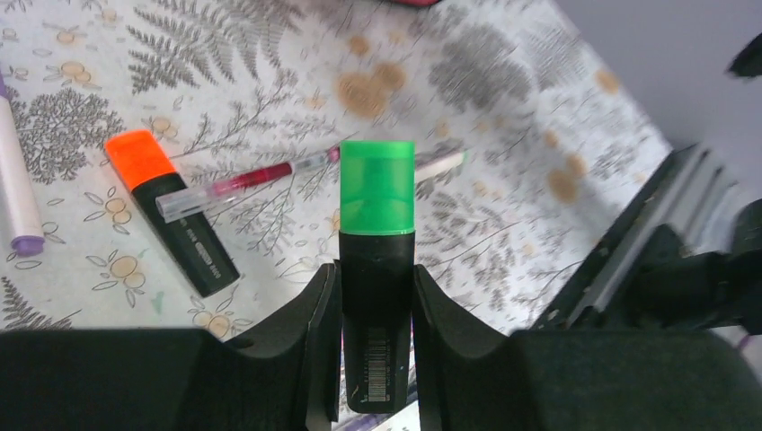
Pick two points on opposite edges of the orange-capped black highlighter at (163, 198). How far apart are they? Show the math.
True span ≈ 10.7 cm
Opposite edges: (121, 134), (222, 287)
Apparent span = √((222 − 121)² + (287 − 134)²) = 183 px
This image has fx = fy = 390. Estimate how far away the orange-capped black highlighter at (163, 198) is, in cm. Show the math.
Distance = focal length × true span ÷ apparent span = 390 × 10.7 ÷ 183 = 22.8 cm
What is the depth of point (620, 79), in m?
0.567
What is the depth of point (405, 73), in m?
0.356
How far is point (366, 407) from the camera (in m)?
0.149
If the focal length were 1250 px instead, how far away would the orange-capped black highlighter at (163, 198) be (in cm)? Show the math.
Distance = focal length × true span ÷ apparent span = 1250 × 10.7 ÷ 183 = 73.1 cm
